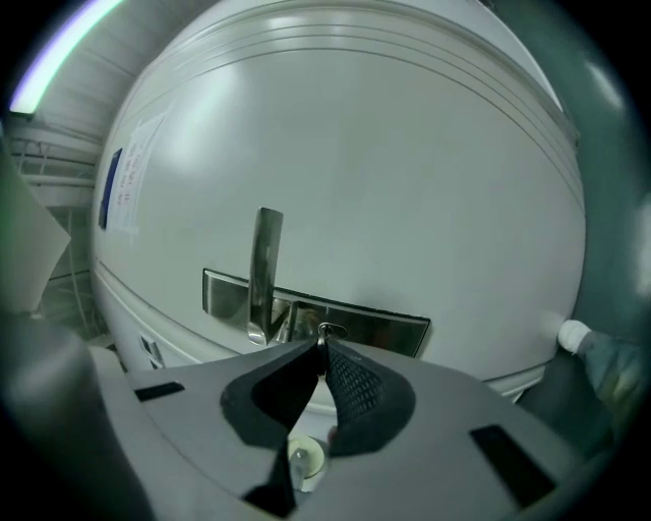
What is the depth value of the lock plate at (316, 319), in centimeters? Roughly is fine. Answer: That's 18cm.
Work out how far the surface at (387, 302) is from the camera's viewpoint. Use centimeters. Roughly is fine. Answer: Its depth is about 18cm.
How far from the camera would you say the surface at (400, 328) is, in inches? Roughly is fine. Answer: The camera is 7in from the surface at (400, 328).
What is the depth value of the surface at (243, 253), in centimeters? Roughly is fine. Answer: Roughly 19cm from the viewpoint.
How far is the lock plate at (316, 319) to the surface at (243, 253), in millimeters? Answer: roughly 124mm
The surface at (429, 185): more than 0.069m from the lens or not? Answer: Yes.
